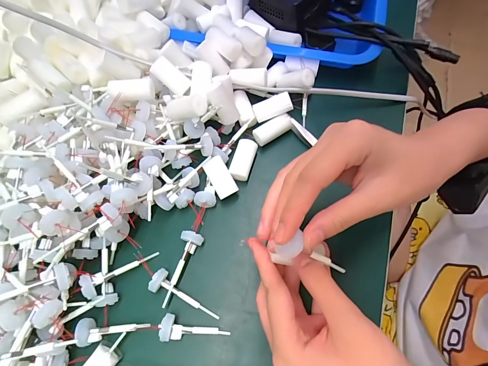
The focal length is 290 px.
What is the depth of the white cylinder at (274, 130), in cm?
31.5
